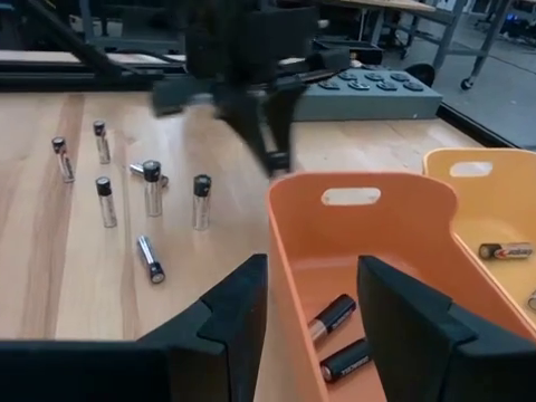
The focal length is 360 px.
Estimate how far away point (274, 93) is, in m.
0.307
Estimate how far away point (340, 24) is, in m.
2.976
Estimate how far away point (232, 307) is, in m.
0.070
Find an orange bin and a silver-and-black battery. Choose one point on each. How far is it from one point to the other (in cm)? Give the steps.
Orange bin: pixel (346, 216), depth: about 27.5 cm
Silver-and-black battery: pixel (103, 183), depth: about 27.7 cm
Difference in the image plane: about 18.8 cm
Depth difference = 27.7 - 27.5 = 0.2 cm
Total distance = sqrt(difference in the image plane^2 + depth difference^2) = sqrt(18.8^2 + 0.2^2) = 18.8 cm
